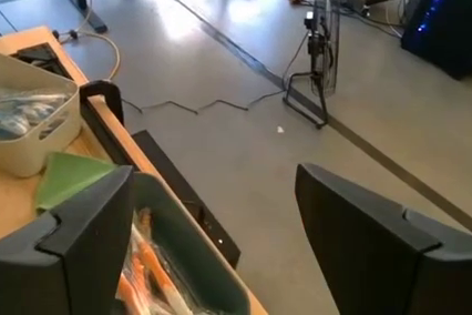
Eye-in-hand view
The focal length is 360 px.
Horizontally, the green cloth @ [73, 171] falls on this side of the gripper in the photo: left
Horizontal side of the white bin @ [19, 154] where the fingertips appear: right
